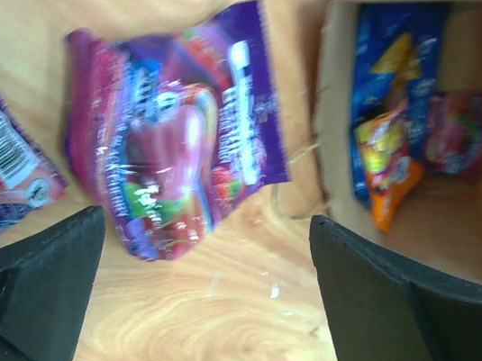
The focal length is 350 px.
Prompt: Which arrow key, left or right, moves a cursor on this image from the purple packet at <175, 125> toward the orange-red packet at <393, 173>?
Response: right

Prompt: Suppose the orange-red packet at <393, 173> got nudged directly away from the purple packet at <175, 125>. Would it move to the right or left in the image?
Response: right

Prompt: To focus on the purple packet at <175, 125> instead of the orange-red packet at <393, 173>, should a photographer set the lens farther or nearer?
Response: nearer

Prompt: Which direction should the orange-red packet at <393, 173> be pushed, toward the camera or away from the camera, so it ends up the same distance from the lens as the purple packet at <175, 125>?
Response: toward the camera

